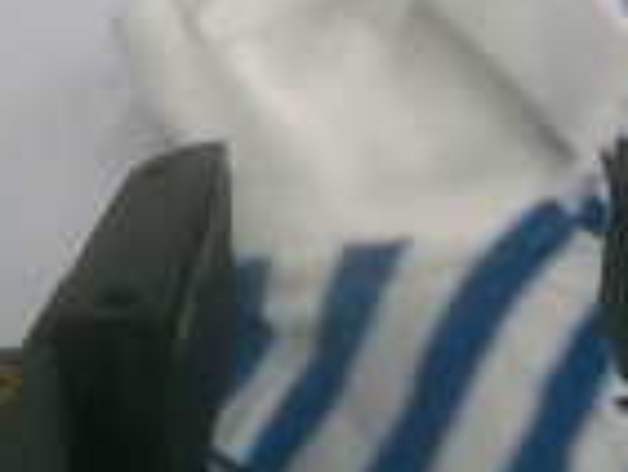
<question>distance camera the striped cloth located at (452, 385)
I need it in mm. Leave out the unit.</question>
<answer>154</answer>
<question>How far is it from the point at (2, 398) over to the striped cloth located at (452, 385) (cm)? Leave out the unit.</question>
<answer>9.6</answer>
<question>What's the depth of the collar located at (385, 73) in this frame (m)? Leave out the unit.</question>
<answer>0.173</answer>
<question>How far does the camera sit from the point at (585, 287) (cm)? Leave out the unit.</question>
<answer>16.4</answer>
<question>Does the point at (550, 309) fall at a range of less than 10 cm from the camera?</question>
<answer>No.</answer>
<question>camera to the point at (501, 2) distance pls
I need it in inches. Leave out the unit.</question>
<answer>6.8</answer>
